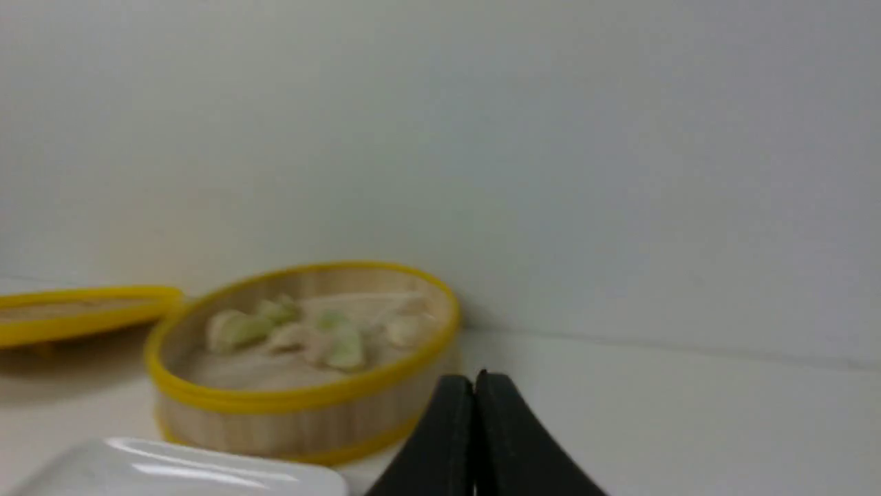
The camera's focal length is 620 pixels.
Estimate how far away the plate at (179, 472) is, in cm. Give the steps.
Physical size: about 20.2 cm
Edges: (43, 466), (318, 466)
Size in pixels = 318 - 43 = 275 px
Distance = focal length * physical size / size in pixels = 620 * 20.2 / 275 = 45.5 cm
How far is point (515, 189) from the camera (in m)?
0.606
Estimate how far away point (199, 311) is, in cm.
60.6
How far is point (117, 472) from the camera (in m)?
0.461
